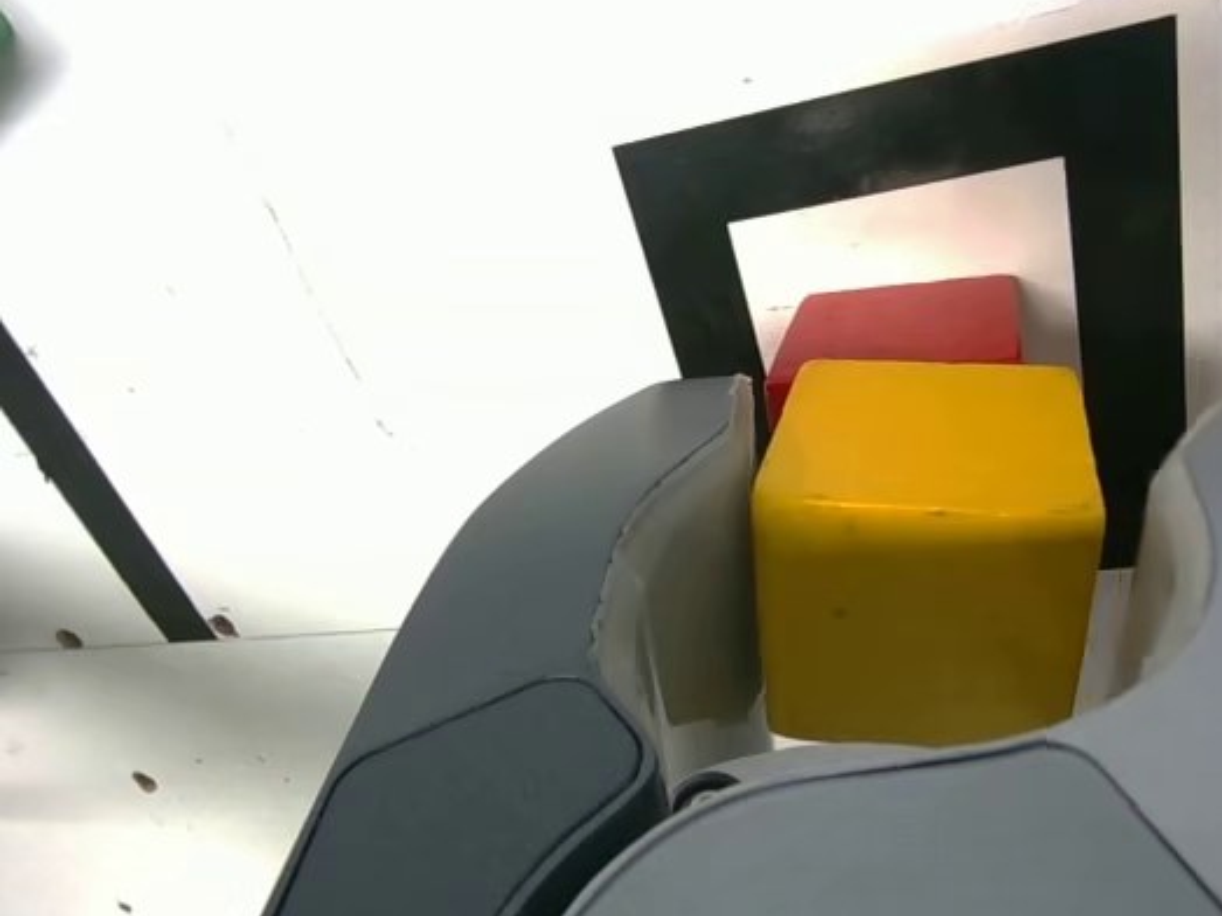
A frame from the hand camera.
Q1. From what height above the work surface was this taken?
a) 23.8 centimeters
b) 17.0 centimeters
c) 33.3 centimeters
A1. b

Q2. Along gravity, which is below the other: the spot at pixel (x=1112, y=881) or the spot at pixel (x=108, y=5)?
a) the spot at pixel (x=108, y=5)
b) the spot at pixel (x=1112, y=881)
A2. a

